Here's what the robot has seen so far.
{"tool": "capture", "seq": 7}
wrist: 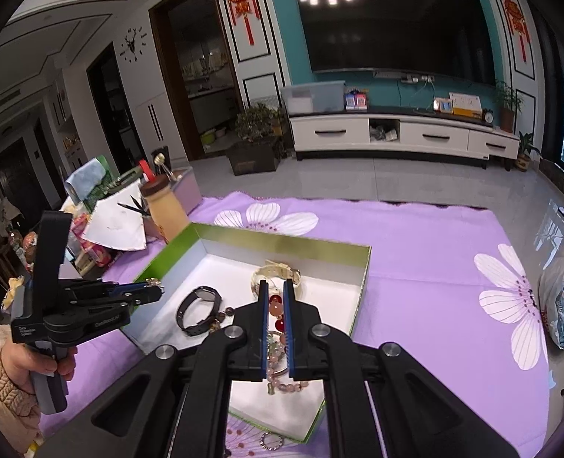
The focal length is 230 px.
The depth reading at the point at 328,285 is 29 cm.
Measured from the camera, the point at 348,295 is 28 cm away.
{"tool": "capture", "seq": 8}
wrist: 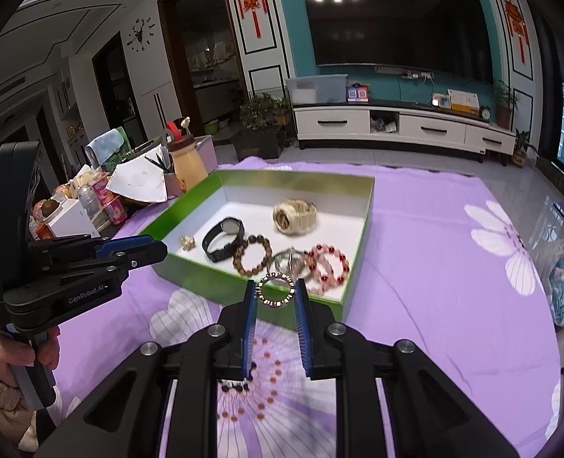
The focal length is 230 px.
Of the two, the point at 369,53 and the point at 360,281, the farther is the point at 369,53.
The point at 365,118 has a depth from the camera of 154 cm.
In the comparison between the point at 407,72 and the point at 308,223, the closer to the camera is the point at 308,223.
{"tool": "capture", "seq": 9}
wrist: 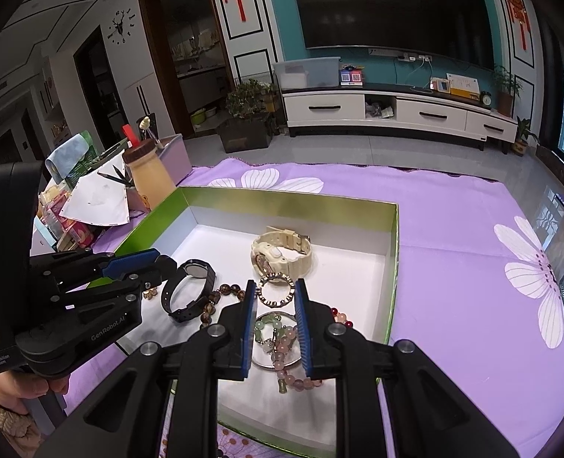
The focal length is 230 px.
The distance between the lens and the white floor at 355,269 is 23 cm.
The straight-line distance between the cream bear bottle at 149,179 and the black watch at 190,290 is 21 cm.
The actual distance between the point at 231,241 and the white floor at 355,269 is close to 16 cm.
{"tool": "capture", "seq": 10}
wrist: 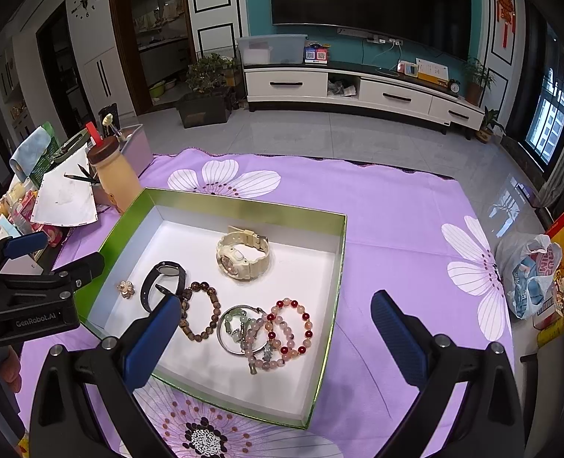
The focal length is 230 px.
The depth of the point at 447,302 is 23 cm.
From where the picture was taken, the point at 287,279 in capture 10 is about 27 cm away.
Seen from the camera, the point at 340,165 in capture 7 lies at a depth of 166 cm.
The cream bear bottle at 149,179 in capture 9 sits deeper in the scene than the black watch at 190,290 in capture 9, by 8 cm.
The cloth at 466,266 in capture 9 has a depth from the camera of 20 cm.
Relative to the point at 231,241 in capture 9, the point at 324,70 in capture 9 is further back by 102 cm.
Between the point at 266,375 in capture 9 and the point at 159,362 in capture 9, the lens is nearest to the point at 159,362 in capture 9.
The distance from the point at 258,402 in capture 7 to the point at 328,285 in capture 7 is 17 cm.
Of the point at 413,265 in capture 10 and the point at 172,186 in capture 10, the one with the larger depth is the point at 172,186 in capture 10.
